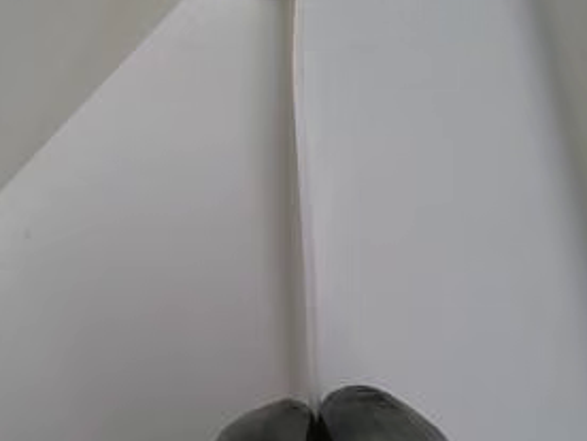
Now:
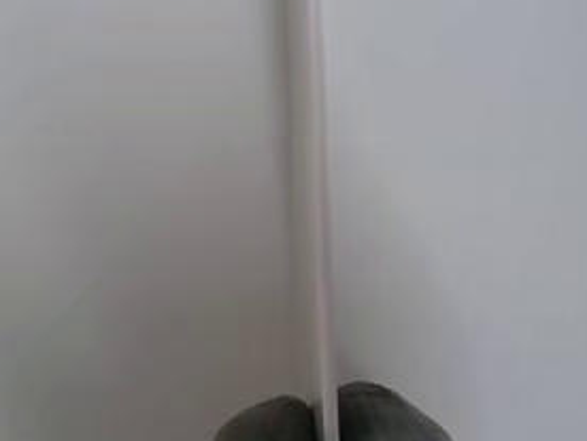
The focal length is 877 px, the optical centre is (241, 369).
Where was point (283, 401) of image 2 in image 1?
on the gripper
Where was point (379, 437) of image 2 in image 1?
on the gripper
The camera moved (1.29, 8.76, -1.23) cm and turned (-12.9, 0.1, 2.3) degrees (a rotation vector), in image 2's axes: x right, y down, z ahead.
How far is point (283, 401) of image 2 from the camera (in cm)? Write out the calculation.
Match in image 1: it moves with the camera, so can't triangulate
Depth by eye ≈ 9.1 cm
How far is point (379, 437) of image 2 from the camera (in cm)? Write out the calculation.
Match in image 1: it moves with the camera, so can't triangulate
Depth by eye ≈ 7.7 cm
